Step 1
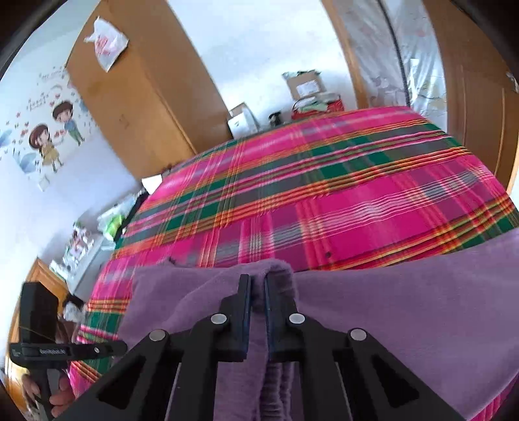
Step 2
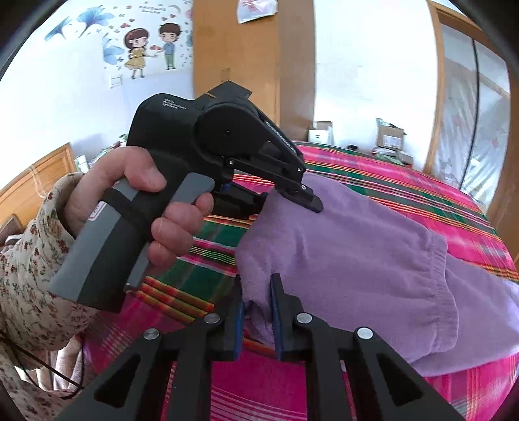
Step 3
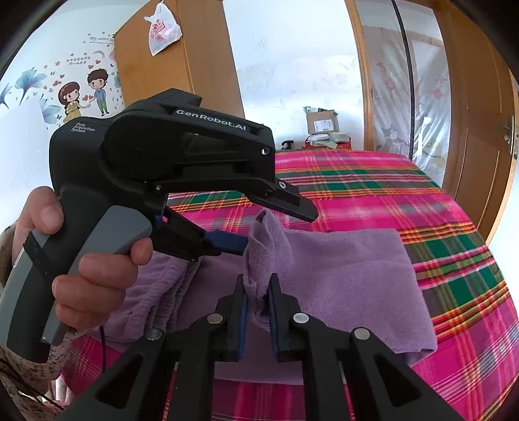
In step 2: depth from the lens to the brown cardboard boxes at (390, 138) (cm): 102.2
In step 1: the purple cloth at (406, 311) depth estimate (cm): 10.1
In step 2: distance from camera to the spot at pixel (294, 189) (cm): 17.2
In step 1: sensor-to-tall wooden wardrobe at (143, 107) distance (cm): 89.2
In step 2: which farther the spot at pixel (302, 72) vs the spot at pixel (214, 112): spot at pixel (302, 72)
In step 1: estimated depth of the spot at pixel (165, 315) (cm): 16.5
